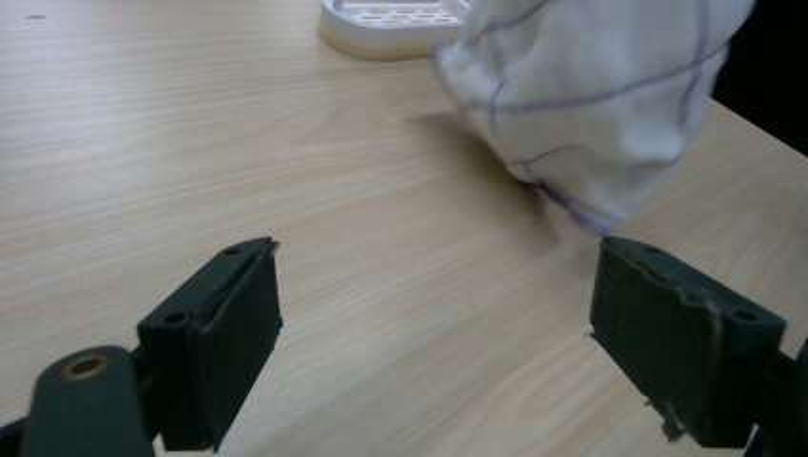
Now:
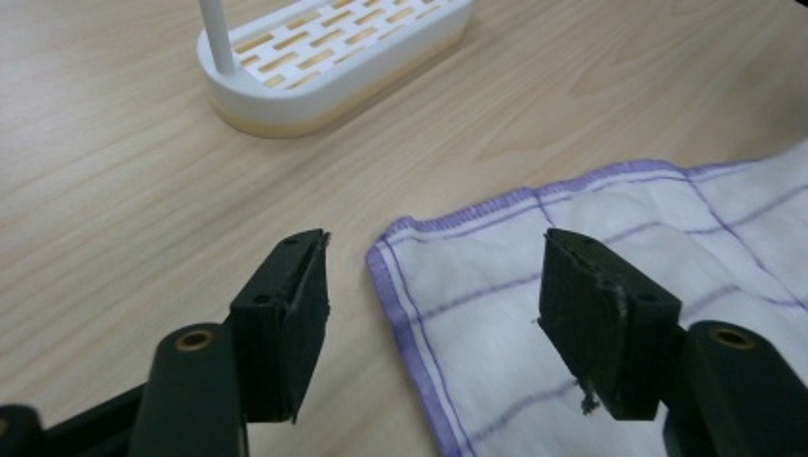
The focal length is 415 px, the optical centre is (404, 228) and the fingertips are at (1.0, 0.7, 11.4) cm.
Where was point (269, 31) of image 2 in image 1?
[360, 10]
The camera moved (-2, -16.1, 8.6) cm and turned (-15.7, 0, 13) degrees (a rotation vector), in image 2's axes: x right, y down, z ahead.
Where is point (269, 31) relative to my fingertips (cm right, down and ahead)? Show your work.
Match in image 1: (360, 10)
Lens distortion: small
With the camera's turn undone = (360, 10) rotated by (15.7, 0, -13) degrees = (278, -143)
Disparity in y = -143 - 31 = -174 px
Pixels from centre = -143 - 228 = -371 px
Depth = (focal length * move down - pixels from centre * move ahead) / disparity = (415 * (-16.1) - (-371) * 8.6) / (-174) = (-6681.5 - (-3190.6)) / (-174) = -3490.9 / (-174) = 20.1 cm
Right of the camera ~ -6.6 cm
Down from the camera ~ -9.7 cm
Offset = (right, down, depth) - fingertips = (-6.6, -9.7, 20.1) - (1.0, 0.7, 11.4) = (-7.6, -10.4, 8.7) cm
Between the fingers? no
